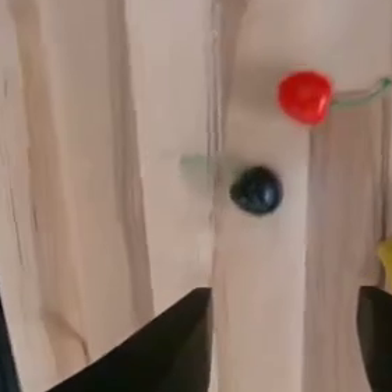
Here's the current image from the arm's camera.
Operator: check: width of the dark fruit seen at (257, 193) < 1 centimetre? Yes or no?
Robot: no
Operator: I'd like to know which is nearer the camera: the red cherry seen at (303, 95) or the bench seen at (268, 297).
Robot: the red cherry
